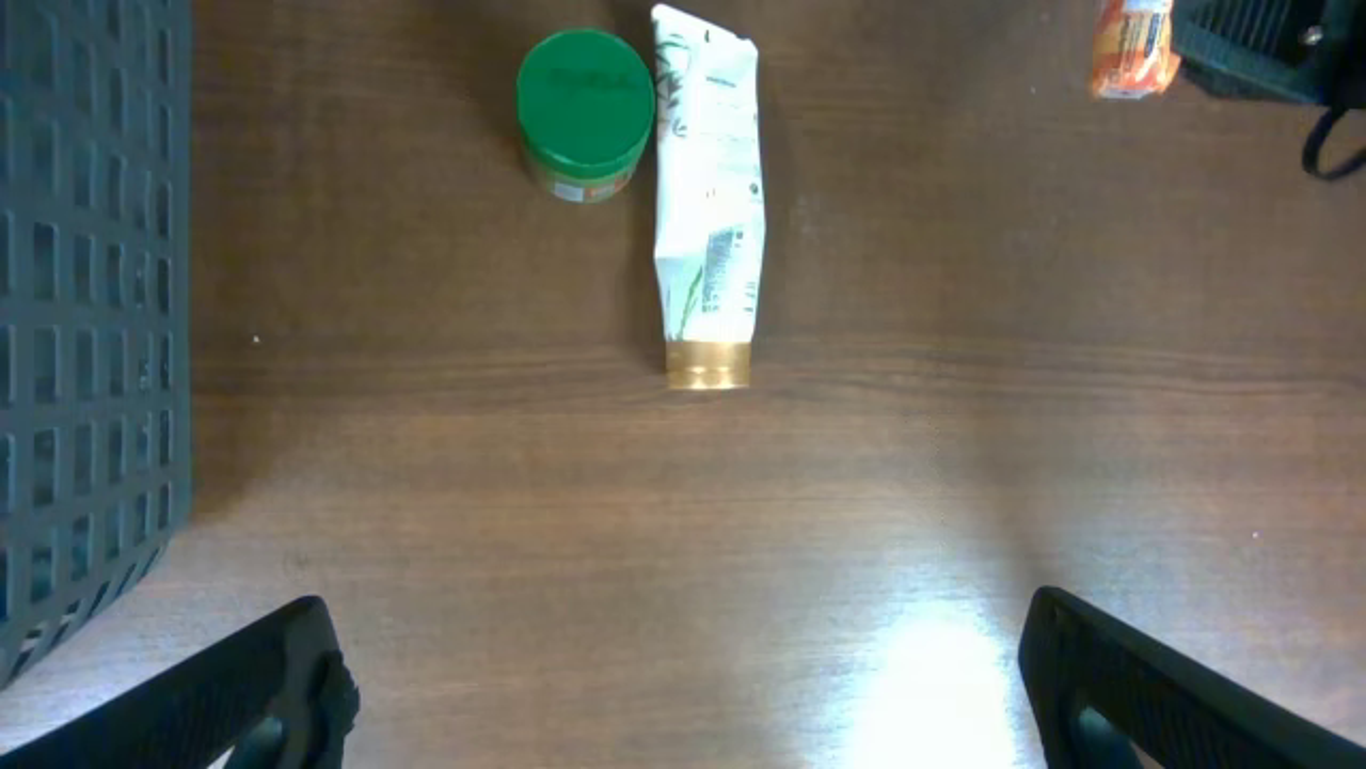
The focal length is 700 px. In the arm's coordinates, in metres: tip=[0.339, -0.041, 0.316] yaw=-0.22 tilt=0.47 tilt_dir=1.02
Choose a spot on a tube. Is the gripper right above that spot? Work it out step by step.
Tube: pixel (709, 223)
Where the gripper would land: (594, 435)
Gap right in the picture ≈ 0.061 m
Gap up in the picture ≈ 0.121 m
Picture right, in the arm's axes = (cos(yaw), sin(yaw)) = (cos(-0.22), sin(-0.22)) = (0.976, -0.218)
Picture up, in the arm's axes = (-sin(yaw), cos(yaw)) = (0.218, 0.976)
Move = gap right * picture right + gap up * picture up = 0.061 * (0.976, -0.218) + 0.121 * (0.218, 0.976) = (0.086, 0.105) m
Goal = tip + move = (0.339, -0.041) + (0.086, 0.105) = (0.425, 0.064) m
Length of the move = sqrt(0.086^2 + 0.105^2) = 0.136 m
Lined up (within 0.02 m)? 0.136 >= 0.02, so no
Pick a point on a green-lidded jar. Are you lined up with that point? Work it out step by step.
Green-lidded jar: pixel (585, 84)
Where the gripper would land: (594, 435)
Gap right in the picture ≈ -0.008 m
Gap up in the picture ≈ 0.174 m
Picture right, in the arm's axes = (cos(yaw), sin(yaw)) = (cos(-0.22), sin(-0.22)) = (0.976, -0.218)
Picture up, in the arm's axes = (-sin(yaw), cos(yaw)) = (0.218, 0.976)
Move = gap right * picture right + gap up * picture up = -0.008 * (0.976, -0.218) + 0.174 * (0.218, 0.976) = (0.030, 0.172) m
Goal = tip + move = (0.339, -0.041) + (0.030, 0.172) = (0.369, 0.131) m
Length of the move = sqrt(0.030^2 + 0.172^2) = 0.175 m
Lined up (within 0.02 m)? 0.175 >= 0.02, so no
